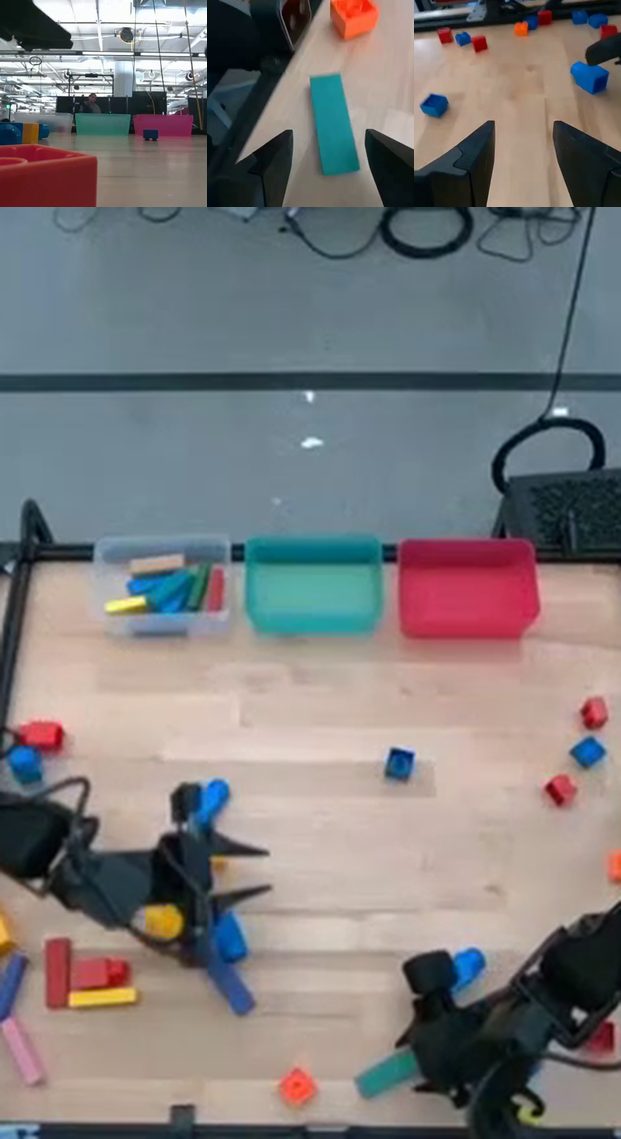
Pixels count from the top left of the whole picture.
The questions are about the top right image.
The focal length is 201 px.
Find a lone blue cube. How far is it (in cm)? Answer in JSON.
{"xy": [434, 105], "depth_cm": 32.2}
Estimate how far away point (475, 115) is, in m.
0.320
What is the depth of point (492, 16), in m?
0.554
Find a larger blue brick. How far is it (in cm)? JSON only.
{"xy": [589, 77], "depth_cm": 30.5}
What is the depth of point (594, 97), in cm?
31.1
